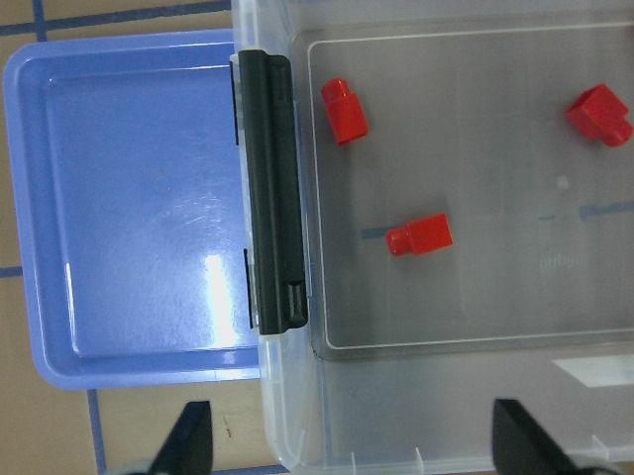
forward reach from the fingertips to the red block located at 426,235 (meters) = 0.264
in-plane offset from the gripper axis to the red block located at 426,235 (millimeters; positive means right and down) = [85, -34]
